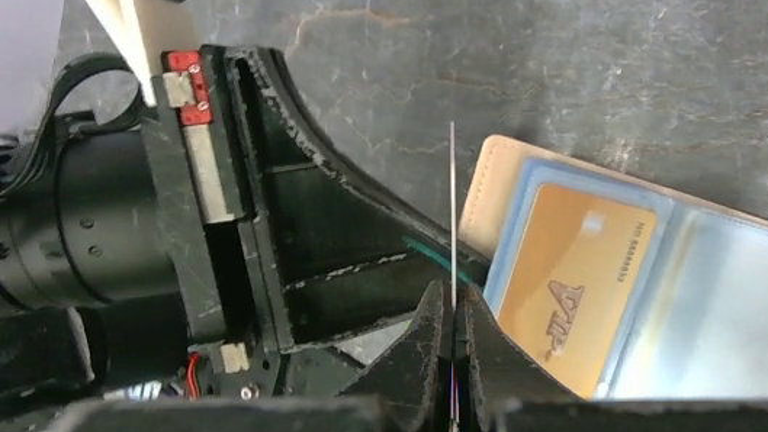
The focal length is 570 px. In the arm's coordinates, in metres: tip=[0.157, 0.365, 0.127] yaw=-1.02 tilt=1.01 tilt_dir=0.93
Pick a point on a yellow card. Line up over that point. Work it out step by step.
Yellow card: at (585, 242)
Where the gripper would land: (551, 281)
Error right in the image ≈ 0.012 m
Error up in the image ≈ 0.014 m
Image right, in the arm's axes = (cos(yaw), sin(yaw)) = (cos(-1.02), sin(-1.02)) = (0.523, -0.852)
Image up, in the arm's axes = (-sin(yaw), cos(yaw)) = (0.852, 0.523)
Move = error right * image right + error up * image up = 0.012 * (0.523, -0.852) + 0.014 * (0.852, 0.523) = (0.018, -0.003) m
New position = tip + move = (0.157, 0.365) + (0.018, -0.003) = (0.175, 0.362) m
Length of the move = sqrt(0.018^2 + (-0.003)^2) = 0.018 m
Lined up to begin with (within 0.02 m)? 0.018 < 0.02, so yes
